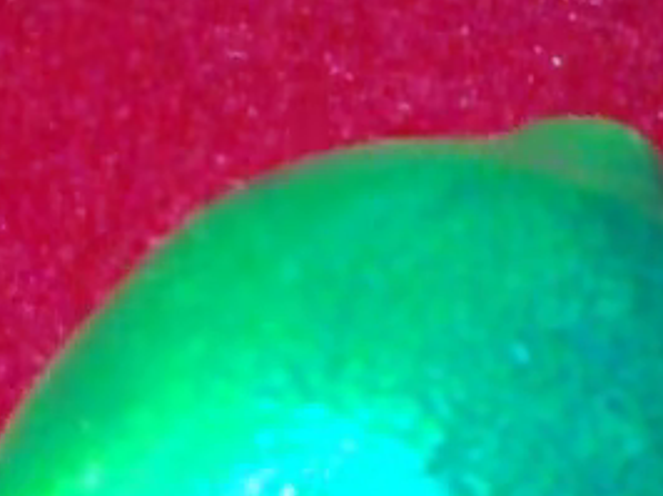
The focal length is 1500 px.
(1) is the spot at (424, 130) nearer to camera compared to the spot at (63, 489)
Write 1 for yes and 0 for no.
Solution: 0
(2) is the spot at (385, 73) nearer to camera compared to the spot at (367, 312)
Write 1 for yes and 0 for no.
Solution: 0
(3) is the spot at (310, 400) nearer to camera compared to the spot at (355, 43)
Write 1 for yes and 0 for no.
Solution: 1
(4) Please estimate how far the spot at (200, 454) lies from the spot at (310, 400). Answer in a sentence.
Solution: My estimate is 0.8 cm.
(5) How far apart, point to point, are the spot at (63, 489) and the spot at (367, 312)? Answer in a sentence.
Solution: It's about 2.4 cm.
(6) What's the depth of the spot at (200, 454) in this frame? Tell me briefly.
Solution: Estimated at 9.8 cm.
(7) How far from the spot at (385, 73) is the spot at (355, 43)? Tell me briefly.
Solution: Straight line: 0.4 cm.
